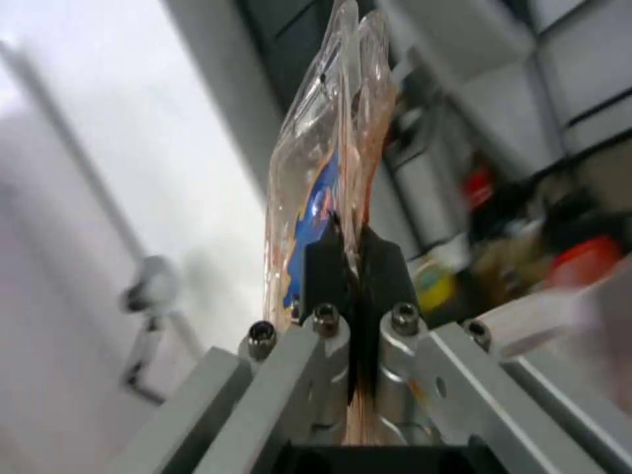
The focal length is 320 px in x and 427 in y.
1. For this image, is the camera closer to pixel (182, 70) or not, when compared with pixel (64, 116)?
yep
2. Give me the depth of pixel (245, 298). [cm]
~98.6 cm
3. Depth of pixel (244, 322) from the viewer? [cm]
~103.9 cm
4. From where this photo was taken, how far away is pixel (155, 290)? [cm]
~80.3 cm
